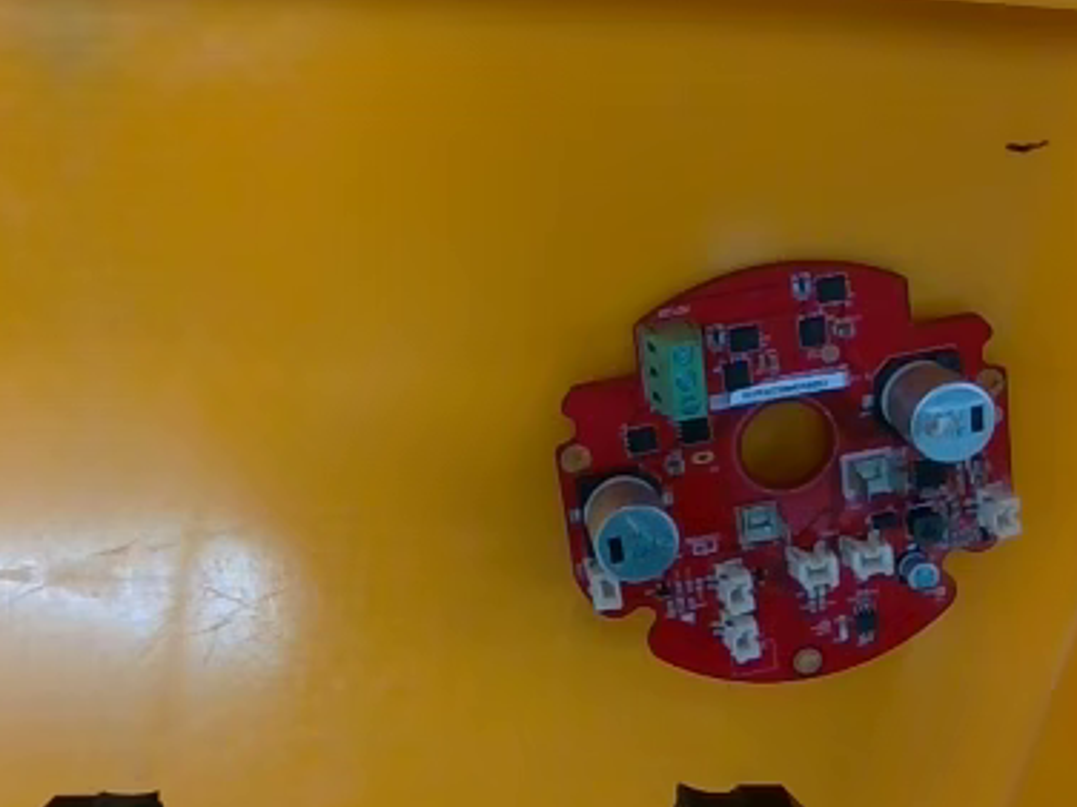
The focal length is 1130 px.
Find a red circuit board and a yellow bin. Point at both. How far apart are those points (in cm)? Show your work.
Red circuit board: pixel (754, 339), depth ≈ 22.1 cm
Yellow bin: pixel (224, 21), depth ≈ 19.8 cm
Offset in the image plane ≈ 11.5 cm
Depth offset = 22.1 - 19.8 = 2.3 cm
Distance = √(offset in the image plane² + depth offset²) = √(11.5² + 2.3²) = 11.7 cm
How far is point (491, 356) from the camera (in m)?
0.225
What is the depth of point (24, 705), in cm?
25.6
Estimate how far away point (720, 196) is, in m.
0.214
